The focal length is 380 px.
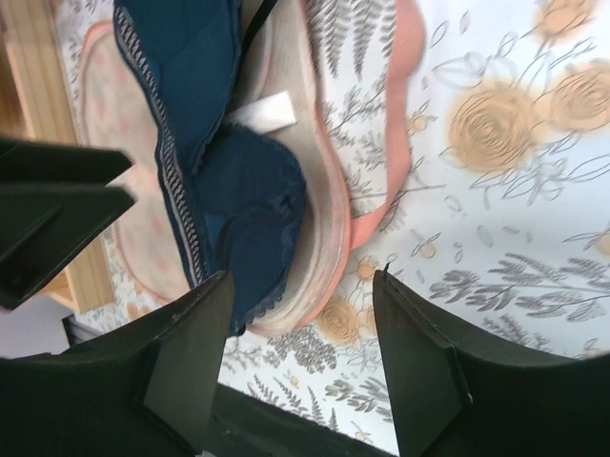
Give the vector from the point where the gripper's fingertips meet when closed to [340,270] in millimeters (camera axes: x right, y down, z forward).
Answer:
(25, 6, 98)

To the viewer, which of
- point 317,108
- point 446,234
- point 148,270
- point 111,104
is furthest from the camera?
point 148,270

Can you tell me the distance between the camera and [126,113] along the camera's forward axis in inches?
15.87

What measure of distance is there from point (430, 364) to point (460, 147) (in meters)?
0.15

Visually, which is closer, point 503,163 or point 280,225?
point 503,163

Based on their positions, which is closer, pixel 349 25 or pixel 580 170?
pixel 580 170

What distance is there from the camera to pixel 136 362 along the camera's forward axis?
6.7 cm

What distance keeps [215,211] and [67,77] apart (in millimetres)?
342

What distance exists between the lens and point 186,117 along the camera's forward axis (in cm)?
27.7

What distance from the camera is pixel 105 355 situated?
68mm

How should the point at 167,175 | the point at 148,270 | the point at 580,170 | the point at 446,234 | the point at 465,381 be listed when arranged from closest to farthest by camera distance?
1. the point at 465,381
2. the point at 580,170
3. the point at 446,234
4. the point at 167,175
5. the point at 148,270

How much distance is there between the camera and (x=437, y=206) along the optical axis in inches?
8.63

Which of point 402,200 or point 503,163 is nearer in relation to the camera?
point 503,163

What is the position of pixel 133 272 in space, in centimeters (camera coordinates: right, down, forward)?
(-22.0, 5.1, 47.8)

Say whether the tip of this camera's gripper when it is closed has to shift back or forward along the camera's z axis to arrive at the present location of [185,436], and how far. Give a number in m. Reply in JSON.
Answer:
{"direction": "back", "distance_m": 0.055}

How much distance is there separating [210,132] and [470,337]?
228mm

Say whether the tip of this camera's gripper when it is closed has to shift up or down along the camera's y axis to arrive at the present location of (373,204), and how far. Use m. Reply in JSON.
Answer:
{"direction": "up", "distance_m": 0.038}

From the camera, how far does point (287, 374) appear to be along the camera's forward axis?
346 mm

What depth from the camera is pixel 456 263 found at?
221mm

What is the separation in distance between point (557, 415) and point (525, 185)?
170 mm

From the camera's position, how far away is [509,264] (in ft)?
0.66

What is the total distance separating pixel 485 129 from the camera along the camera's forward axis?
0.19m

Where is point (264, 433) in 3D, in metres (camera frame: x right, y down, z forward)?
(-0.043, 0.214, 0.396)

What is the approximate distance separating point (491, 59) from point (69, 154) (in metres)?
0.26

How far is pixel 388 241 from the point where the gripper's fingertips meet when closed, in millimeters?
112

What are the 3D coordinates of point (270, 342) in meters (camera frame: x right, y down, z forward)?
(-0.033, 0.102, 0.349)
